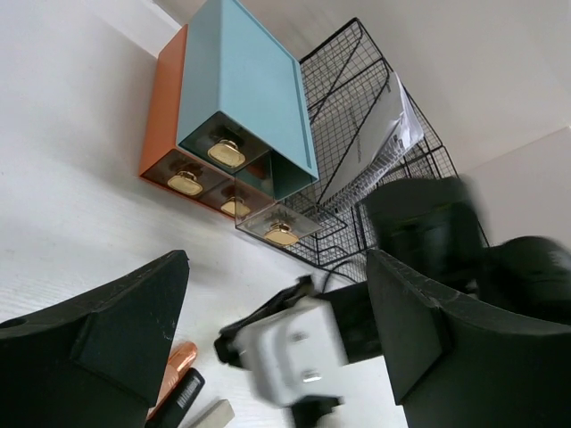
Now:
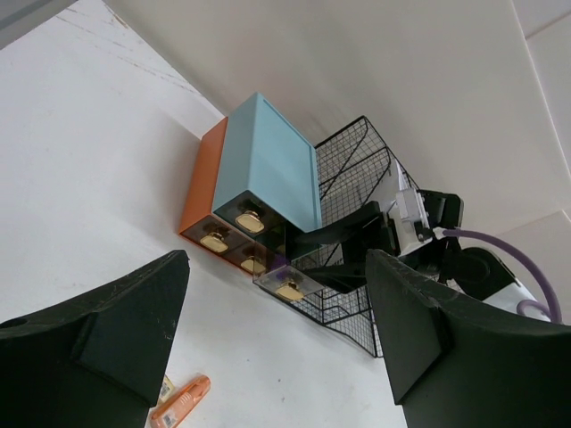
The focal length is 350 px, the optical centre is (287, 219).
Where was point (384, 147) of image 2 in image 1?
[381, 59]
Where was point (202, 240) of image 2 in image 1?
[169, 181]
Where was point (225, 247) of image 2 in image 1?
[199, 188]
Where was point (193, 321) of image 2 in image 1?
hidden
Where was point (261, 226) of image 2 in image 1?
[241, 159]
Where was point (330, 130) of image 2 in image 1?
[315, 42]
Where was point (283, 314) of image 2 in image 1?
[275, 259]
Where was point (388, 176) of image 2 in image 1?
[387, 93]
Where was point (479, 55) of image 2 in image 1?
out of view
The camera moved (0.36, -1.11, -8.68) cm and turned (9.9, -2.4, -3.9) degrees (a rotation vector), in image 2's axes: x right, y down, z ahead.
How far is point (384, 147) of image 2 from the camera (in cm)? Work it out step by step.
In image 1: (381, 59)
Lens distortion: small
Corrected for the turn = (381, 59) rotated by (-9.9, 2.4, 3.9) degrees = (399, 133)
Parallax in x = 399 - 384 = 15 px
Pixels from centre = 399 - 287 = 112 px
Depth = (focal length * move right - pixels from centre * move ahead) / parallax = (350 * 0.36 - 112 * (-8.68)) / 15 = (126 - (-972.16)) / 15 = 1098.16 / 15 = 73.2 cm
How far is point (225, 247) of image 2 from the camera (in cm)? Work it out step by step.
In image 1: (199, 188)
Lens distortion: small
Corrected for the turn = (199, 188) rotated by (-9.9, 2.4, 3.9) degrees = (215, 243)
Parallax in x = 215 - 225 = -10 px
Pixels from centre = 215 - 287 = -72 px
Depth = (focal length * move right - pixels from centre * move ahead) / parallax = (350 * 0.36 - (-72) * (-8.68)) / (-10) = (126 - 624.96) / (-10) = -498.96 / (-10) = 49.9 cm
